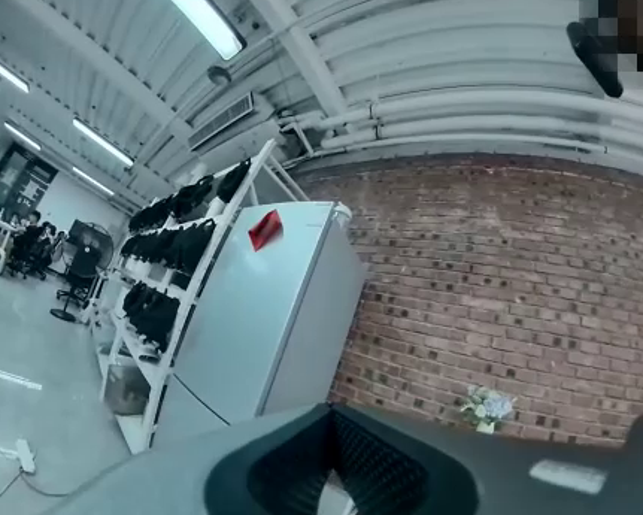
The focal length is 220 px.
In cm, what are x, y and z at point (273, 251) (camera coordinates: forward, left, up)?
(86.0, 18.4, 2.5)

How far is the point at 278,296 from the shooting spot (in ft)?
2.455

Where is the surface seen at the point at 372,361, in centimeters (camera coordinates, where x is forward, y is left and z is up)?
(106.5, -26.6, -53.9)

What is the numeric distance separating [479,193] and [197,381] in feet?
5.914

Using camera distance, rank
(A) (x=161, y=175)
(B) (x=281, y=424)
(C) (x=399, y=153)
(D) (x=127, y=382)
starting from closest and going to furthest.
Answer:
1. (B) (x=281, y=424)
2. (D) (x=127, y=382)
3. (C) (x=399, y=153)
4. (A) (x=161, y=175)

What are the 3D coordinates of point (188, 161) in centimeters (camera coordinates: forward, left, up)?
(343.0, 221.7, 166.7)

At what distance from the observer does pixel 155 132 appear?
2.848 metres

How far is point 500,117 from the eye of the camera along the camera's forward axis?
42.70 inches

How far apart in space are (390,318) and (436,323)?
24.3 cm

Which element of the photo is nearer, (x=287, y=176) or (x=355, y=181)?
(x=287, y=176)

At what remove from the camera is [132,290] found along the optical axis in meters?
1.303

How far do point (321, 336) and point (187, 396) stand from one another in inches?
24.20

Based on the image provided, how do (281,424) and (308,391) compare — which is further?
(308,391)

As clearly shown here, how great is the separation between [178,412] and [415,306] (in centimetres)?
122.9

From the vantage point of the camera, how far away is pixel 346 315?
1.100 meters

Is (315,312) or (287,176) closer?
(315,312)

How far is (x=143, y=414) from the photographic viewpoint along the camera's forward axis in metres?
0.974

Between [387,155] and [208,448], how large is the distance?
6.805ft

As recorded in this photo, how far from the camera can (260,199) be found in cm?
160.9

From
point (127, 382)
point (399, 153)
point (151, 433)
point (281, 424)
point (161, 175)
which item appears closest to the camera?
point (281, 424)

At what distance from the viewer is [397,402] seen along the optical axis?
902mm

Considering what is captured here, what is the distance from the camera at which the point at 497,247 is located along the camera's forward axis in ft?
3.392

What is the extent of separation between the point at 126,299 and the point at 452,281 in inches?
81.81
